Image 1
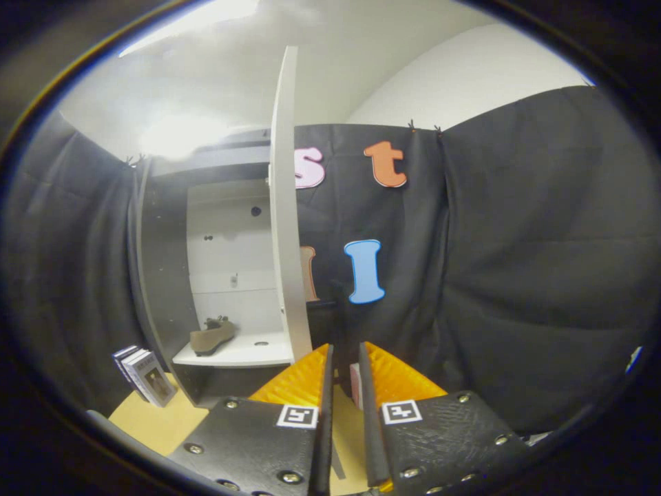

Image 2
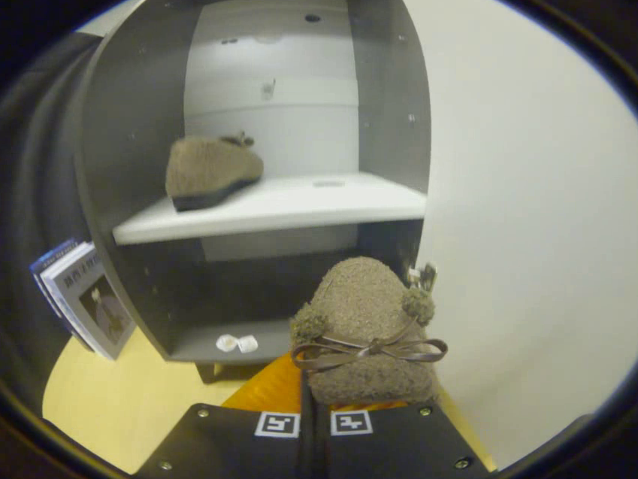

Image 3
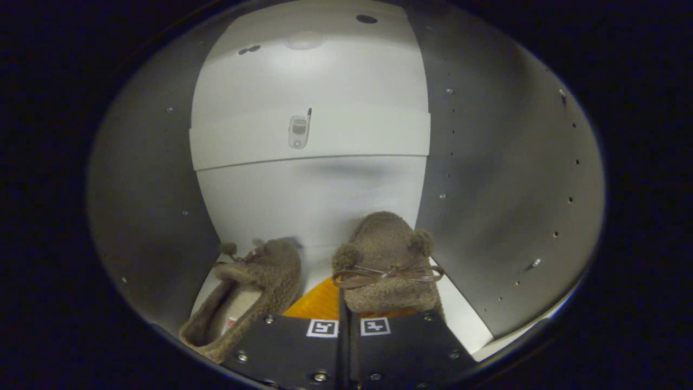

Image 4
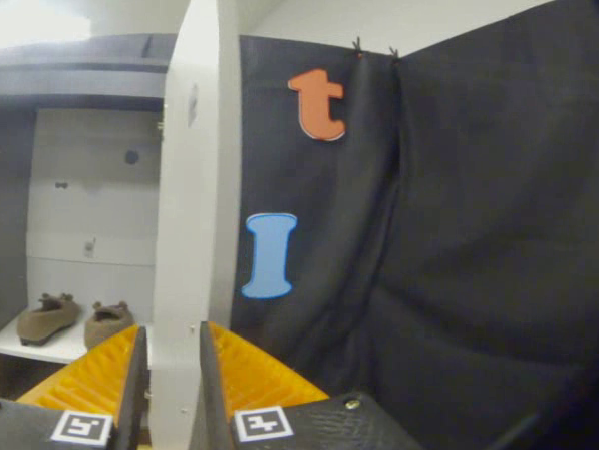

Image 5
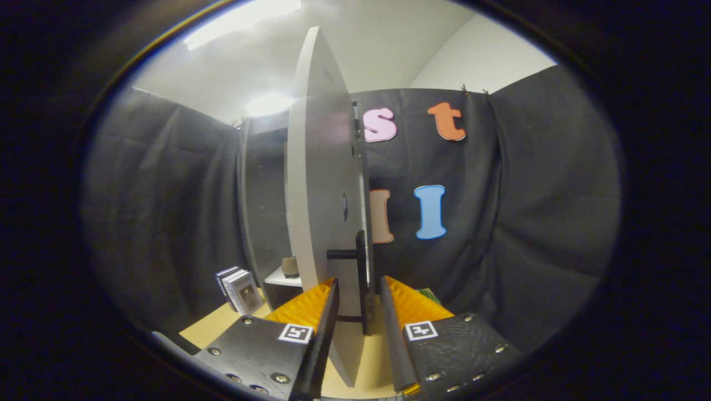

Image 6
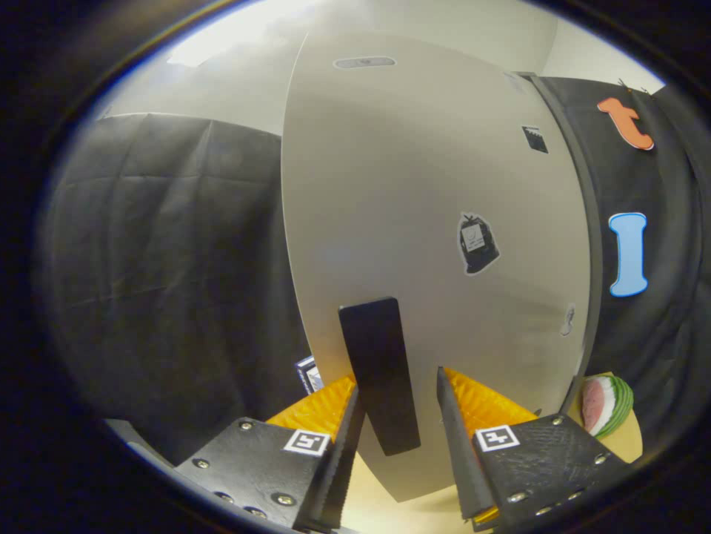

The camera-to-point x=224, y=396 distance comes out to 0.62m.
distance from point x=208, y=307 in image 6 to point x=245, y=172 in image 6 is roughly 0.54m
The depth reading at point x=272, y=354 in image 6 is 0.79m.
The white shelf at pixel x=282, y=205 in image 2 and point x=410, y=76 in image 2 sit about 0.25m from each other.
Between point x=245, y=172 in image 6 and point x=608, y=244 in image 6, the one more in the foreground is point x=608, y=244 in image 6.
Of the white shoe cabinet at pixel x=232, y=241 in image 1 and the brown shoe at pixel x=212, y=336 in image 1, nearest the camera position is the brown shoe.
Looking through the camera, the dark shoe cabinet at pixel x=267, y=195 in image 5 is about 0.59m away.
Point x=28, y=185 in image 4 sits 0.58m from the camera.
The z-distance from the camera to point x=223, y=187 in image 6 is 0.70m.
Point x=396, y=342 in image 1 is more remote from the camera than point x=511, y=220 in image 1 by 0.33m.
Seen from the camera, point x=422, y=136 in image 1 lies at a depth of 1.00m.
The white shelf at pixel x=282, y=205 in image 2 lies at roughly 0.22m from the camera.
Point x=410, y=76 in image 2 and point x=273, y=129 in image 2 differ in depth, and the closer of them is point x=410, y=76 in image 2.
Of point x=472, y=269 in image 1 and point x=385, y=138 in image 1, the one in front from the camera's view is point x=472, y=269 in image 1.
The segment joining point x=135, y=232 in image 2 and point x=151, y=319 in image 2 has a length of 0.13m.
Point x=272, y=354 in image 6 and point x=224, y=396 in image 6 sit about 0.27m from each other.
